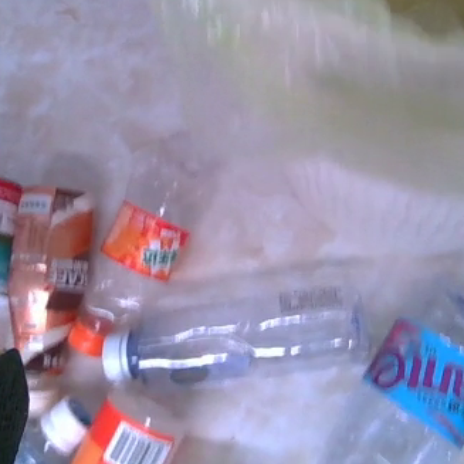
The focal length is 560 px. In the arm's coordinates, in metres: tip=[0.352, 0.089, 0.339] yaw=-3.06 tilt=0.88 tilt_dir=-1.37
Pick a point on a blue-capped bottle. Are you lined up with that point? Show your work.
Blue-capped bottle: pixel (410, 416)
Going straight down, the gripper lands at: (318, 407)
Error right in the image: about 0.056 m
Error up in the image: about -0.006 m
Image right, in the arm's axes = (cos(yaw), sin(yaw)) = (cos(-3.06), sin(-3.06)) = (-0.997, -0.082)
Image up, in the arm's axes = (-sin(yaw), cos(yaw)) = (0.082, -0.997)
Move = error right * image right + error up * image up = 0.056 * (-0.997, -0.082) + (-0.006) * (0.082, -0.997) = (-0.056, 0.001) m
Goal = tip + move = (0.352, 0.089) + (-0.056, 0.001) = (0.296, 0.090) m
Distance to move = sqrt((-0.056)^2 + 0.001^2) = 0.056 m
Lined up (within 0.02 m)? 0.056 >= 0.02, so no
